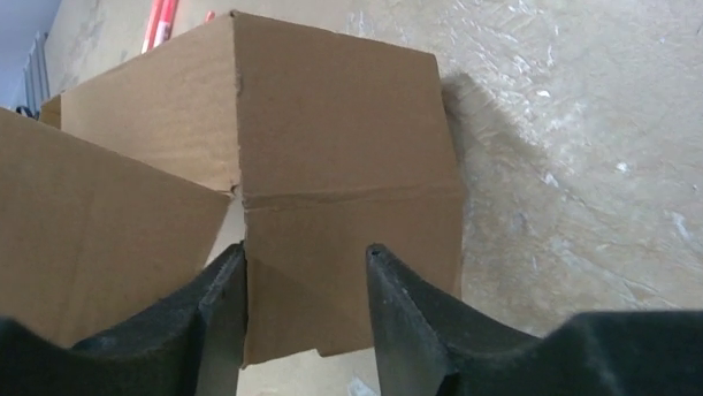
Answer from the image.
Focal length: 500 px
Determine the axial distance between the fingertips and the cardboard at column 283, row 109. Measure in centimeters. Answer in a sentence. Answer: The approach-axis offset between the TCP and the cardboard at column 283, row 109 is 3.0 centimeters.
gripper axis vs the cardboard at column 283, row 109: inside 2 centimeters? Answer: no
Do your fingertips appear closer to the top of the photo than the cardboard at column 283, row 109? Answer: No.
